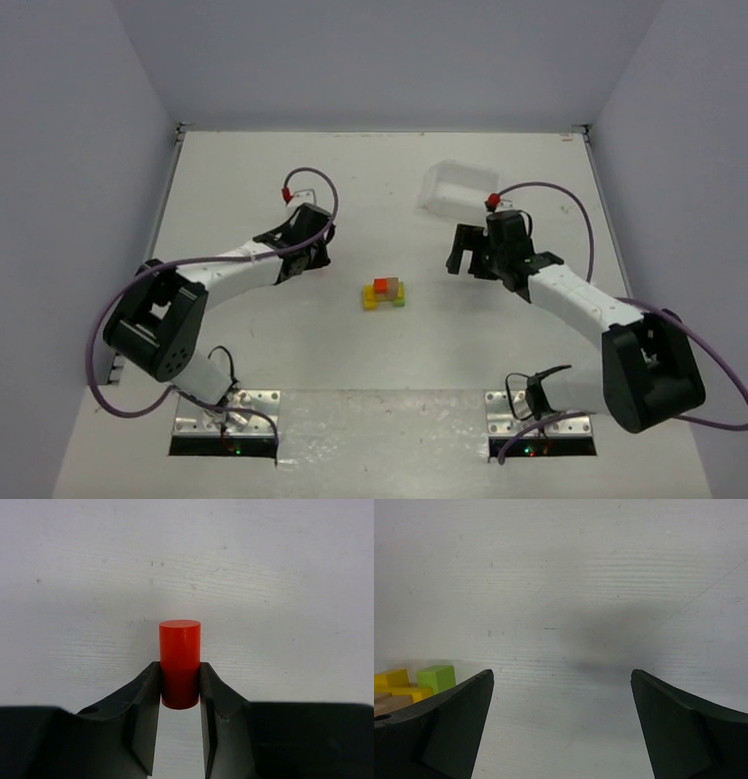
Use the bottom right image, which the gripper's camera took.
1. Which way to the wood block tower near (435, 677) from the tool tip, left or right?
Left.
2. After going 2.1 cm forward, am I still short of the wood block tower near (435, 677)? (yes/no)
Yes.
